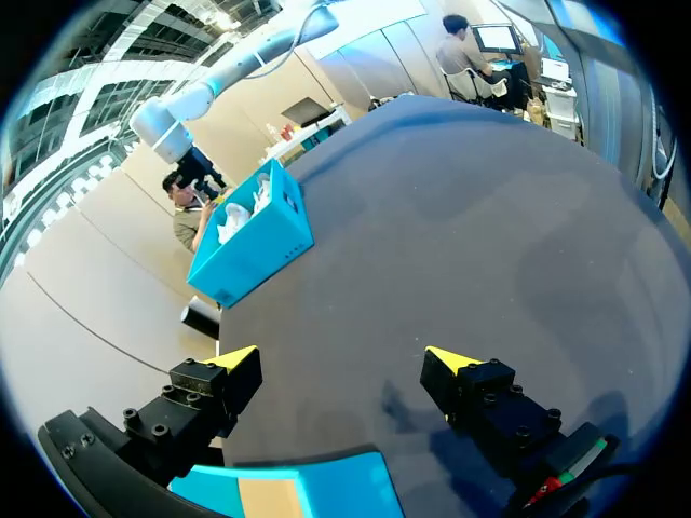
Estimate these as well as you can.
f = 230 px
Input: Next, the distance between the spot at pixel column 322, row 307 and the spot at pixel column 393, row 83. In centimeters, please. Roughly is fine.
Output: about 221 centimeters
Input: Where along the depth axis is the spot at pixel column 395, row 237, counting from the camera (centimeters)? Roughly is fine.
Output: about 38 centimeters
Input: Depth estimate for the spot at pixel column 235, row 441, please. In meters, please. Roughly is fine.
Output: about 0.30 meters
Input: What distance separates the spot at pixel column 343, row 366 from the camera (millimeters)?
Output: about 298 millimeters
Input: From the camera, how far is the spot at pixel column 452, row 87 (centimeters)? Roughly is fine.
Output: about 147 centimeters
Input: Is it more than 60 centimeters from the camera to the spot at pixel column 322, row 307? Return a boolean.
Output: false
